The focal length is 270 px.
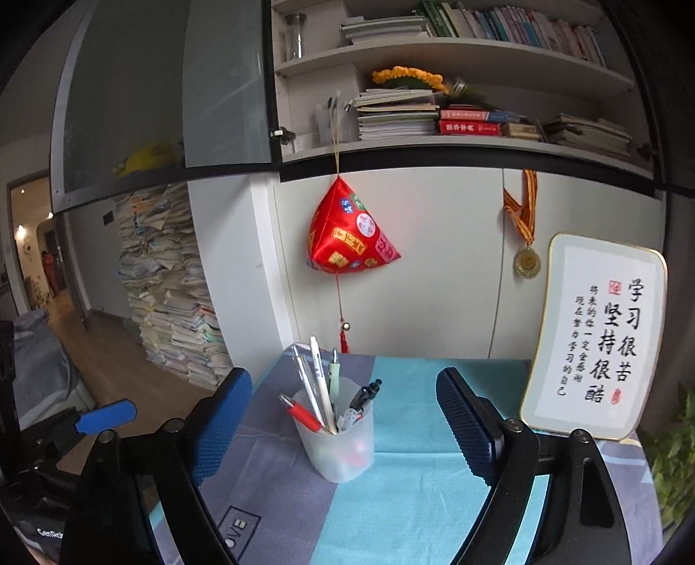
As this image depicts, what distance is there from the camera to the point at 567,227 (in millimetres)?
415

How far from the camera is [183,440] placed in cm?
6.4

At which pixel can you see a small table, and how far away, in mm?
[426,474], 228 mm

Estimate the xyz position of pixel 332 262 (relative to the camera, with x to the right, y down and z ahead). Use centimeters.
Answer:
(-2.3, -6.0, 46.4)

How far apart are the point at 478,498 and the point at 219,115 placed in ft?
2.353

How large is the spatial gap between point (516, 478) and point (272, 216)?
668 mm

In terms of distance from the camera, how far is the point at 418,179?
49.4 cm

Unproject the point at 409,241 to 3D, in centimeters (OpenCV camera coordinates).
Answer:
(13.6, -11.8, 55.1)

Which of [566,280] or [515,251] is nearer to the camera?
[566,280]

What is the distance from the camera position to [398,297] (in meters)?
0.611

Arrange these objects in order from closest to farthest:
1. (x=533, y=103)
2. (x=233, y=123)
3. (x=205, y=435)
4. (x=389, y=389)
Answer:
(x=205, y=435)
(x=389, y=389)
(x=233, y=123)
(x=533, y=103)

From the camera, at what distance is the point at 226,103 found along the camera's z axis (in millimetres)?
412

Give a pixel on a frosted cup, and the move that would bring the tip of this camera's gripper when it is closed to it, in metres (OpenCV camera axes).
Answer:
[337,439], offset (-0.008, 0.082, 0.072)

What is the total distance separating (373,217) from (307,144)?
28.2 centimetres

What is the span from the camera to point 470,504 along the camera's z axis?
18.2 cm

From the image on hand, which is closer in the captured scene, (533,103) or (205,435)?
(205,435)

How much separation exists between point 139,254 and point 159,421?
0.776m

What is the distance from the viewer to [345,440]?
8.06 inches

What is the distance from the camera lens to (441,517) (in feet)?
0.580
